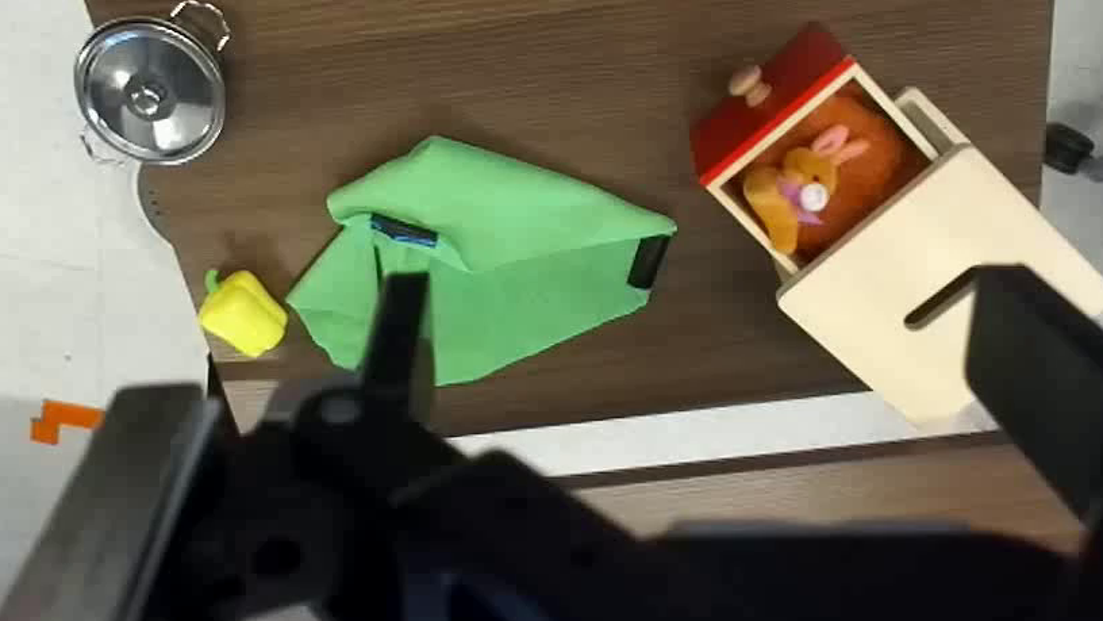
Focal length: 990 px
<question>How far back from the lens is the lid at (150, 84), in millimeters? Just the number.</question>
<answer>623</answer>
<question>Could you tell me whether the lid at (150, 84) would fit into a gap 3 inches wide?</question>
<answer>No.</answer>
